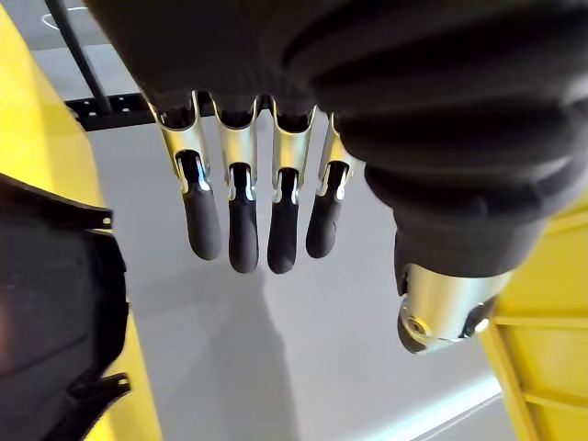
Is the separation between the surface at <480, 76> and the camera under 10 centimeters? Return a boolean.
True
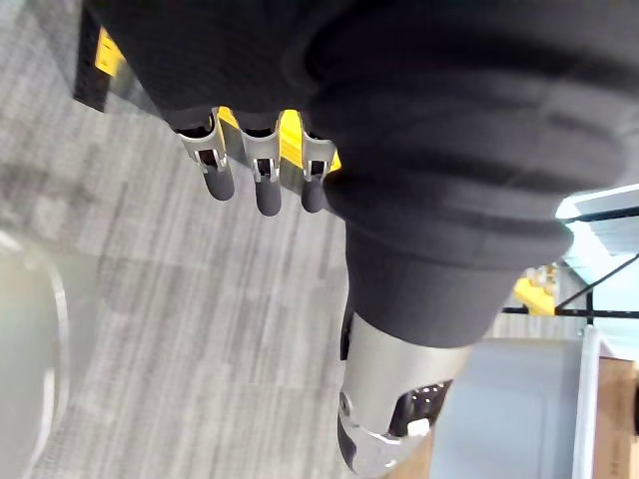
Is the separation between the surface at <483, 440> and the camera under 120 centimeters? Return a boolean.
True
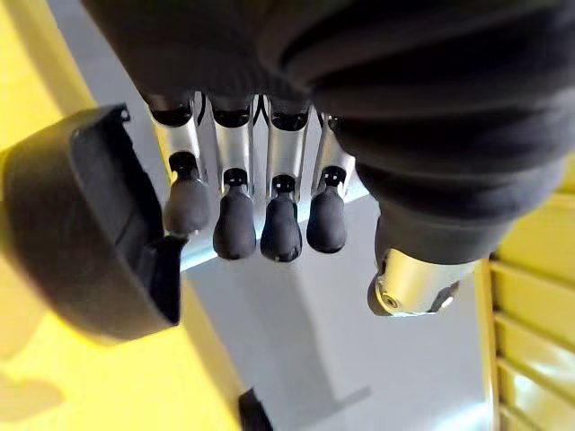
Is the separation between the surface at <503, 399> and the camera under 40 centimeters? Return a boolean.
False
